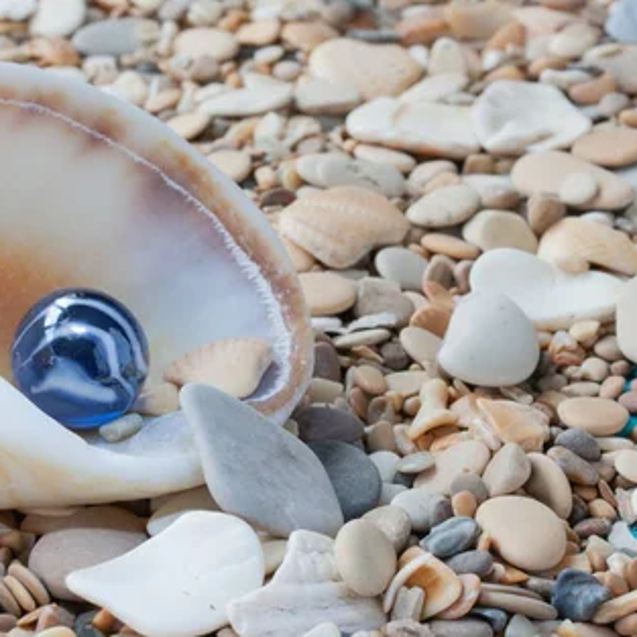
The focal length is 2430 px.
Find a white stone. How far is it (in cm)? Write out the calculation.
Position in the image: (546, 287)
Endpoints: (473, 269), (615, 308)
Span in pixels = sqrt((615 - 473)**2 + (308 - 269)**2) = 147 px
Actual span ~ 2.0 cm
Distance from the camera = focal length * actual span / span in pixels = 2430 * 2.0 / 147 = 33.1 cm
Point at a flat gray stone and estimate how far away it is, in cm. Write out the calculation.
Position in the image: (259, 467)
Endpoints: (180, 395), (334, 534)
Span in pixels = sqrt((334 - 180)**2 + (534 - 395)**2) = 207 px
Actual span ~ 2.3 cm
Distance from the camera = focal length * actual span / span in pixels = 2430 * 2.3 / 207 = 27.0 cm
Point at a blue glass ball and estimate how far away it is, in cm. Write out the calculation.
Position in the image: (80, 357)
Endpoints: (39, 300), (123, 414)
Span in pixels = sqrt((123 - 39)**2 + (414 - 300)**2) = 142 px
Actual span ~ 1.6 cm
Distance from the camera = focal length * actual span / span in pixels = 2430 * 1.6 / 142 = 27.4 cm
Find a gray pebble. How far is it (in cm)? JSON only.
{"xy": [351, 477], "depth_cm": 28.4}
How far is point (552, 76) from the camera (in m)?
0.382
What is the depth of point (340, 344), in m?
0.315
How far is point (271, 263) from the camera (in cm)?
29.5
